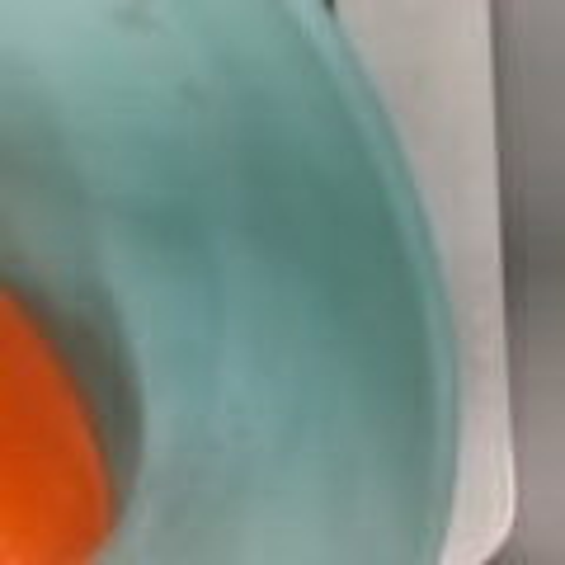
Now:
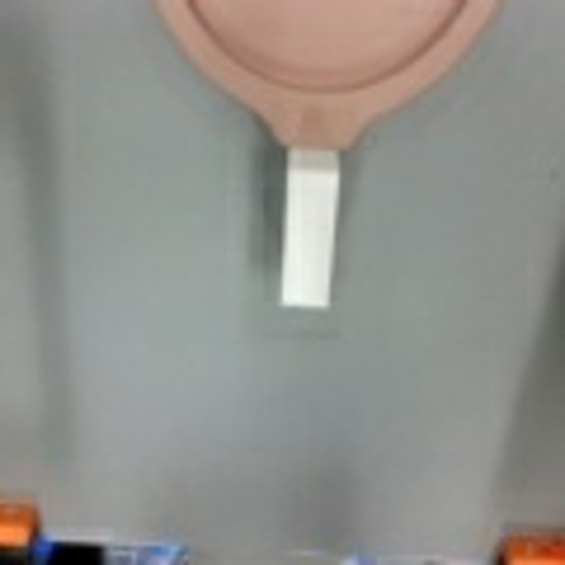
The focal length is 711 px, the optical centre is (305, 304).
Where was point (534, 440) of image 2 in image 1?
out of view
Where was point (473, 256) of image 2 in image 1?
out of view
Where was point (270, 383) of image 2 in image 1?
out of view
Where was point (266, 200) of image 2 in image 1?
out of view
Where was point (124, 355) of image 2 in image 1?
out of view
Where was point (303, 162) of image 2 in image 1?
out of view
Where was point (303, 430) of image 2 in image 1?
out of view
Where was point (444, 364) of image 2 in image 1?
out of view
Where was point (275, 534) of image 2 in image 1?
out of view
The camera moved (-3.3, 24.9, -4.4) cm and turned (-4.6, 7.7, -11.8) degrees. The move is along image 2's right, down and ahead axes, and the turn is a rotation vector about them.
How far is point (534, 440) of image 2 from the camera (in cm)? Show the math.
Match in image 1: out of view, so can't triangulate
Depth by eye ≈ 37.4 cm
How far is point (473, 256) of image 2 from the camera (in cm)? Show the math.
Match in image 1: out of view, so can't triangulate
Depth by eye ≈ 32.3 cm
